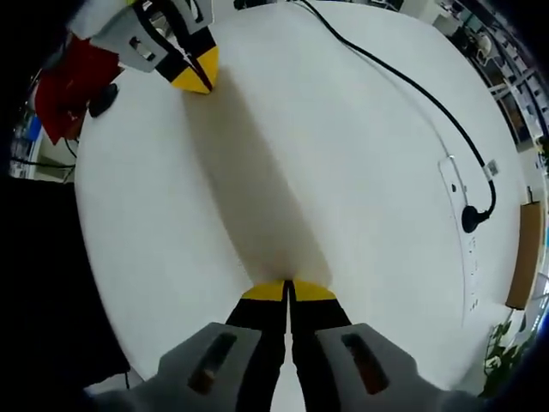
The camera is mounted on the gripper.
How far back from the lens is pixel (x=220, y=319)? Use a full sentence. From the viewpoint of this photo, pixel (x=220, y=319) is 14.2 centimeters away.
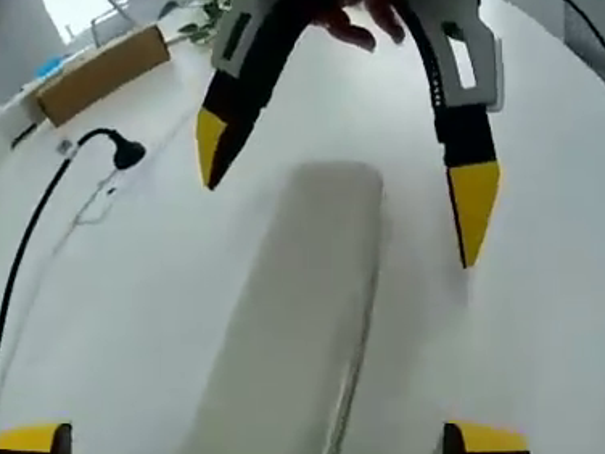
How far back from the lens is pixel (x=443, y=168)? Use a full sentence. From the viewpoint of this photo, pixel (x=443, y=168) is 22.9 centimeters away.
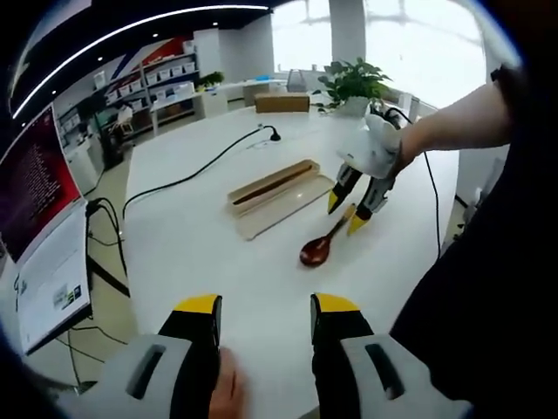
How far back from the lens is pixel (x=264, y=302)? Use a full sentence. From the viewpoint of this photo, pixel (x=264, y=302) is 23.9 centimeters away.
